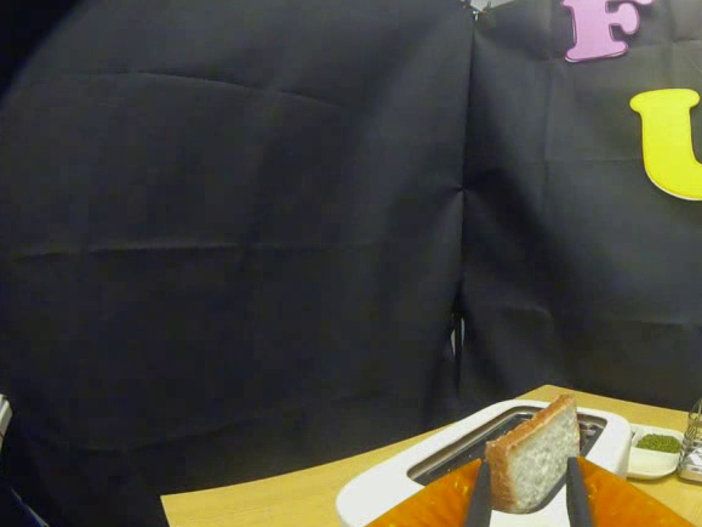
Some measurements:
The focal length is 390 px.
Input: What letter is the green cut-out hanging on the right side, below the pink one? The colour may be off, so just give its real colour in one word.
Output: Yellow
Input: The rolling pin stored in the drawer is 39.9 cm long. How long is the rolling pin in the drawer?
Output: It is 39.9 cm long.
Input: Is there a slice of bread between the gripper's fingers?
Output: Yes, there is.
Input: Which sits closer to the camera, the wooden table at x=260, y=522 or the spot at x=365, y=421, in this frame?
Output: the wooden table at x=260, y=522
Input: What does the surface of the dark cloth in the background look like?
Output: It is plain black with visible creases and folds.
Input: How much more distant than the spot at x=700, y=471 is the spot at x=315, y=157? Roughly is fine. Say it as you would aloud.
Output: fifty-six centimetres
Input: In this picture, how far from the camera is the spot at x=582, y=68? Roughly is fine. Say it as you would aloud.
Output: seventy-three centimetres
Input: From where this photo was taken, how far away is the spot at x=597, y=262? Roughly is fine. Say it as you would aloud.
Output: sixty-seven centimetres
